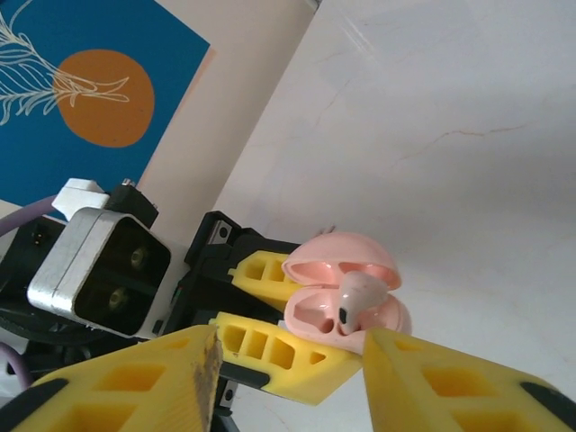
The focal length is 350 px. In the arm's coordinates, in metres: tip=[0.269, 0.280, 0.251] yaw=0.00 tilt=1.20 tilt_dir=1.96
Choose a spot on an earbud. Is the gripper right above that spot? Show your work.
Earbud: pixel (363, 292)
Where the gripper would land: (534, 405)
Error right in the picture ≈ 0.006 m, ignoring height (the point only appears left of the landing spot because of the viewpoint)
Error up in the picture ≈ 0.021 m
Picture right, in the arm's axes = (cos(yaw), sin(yaw)) = (cos(0.00), sin(0.00)) = (1.000, 0.000)
Picture up, in the arm's axes = (-sin(yaw), cos(yaw)) = (0.000, 1.000)
Move = error right × picture right + error up × picture up = 0.006 × (1.000, 0.000) + 0.021 × (0.000, 1.000) = (0.006, 0.021) m
Goal = tip + move = (0.269, 0.280) + (0.006, 0.021) = (0.275, 0.301) m
Distance to move = √(0.006² + 0.021²) = 0.022 m
Lined up (within 0.02 m)? 0.022 ≥ 0.02, so no
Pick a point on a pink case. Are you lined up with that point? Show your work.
Pink case: pixel (319, 265)
Where the gripper would land: (534, 405)
Error right in the picture ≈ -0.014 m
Error up in the picture ≈ 0.038 m
Picture right, in the arm's axes = (cos(yaw), sin(yaw)) = (cos(0.00), sin(0.00)) = (1.000, 0.000)
Picture up, in the arm's axes = (-sin(yaw), cos(yaw)) = (0.000, 1.000)
Move = error right × picture right + error up × picture up = -0.014 × (1.000, 0.000) + 0.038 × (0.000, 1.000) = (-0.014, 0.038) m
Goal = tip + move = (0.269, 0.280) + (-0.014, 0.038) = (0.255, 0.318) m
Distance to move = √((-0.014)² + 0.038²) = 0.040 m
Lined up (within 0.02 m)? 0.040 ≥ 0.02, so no
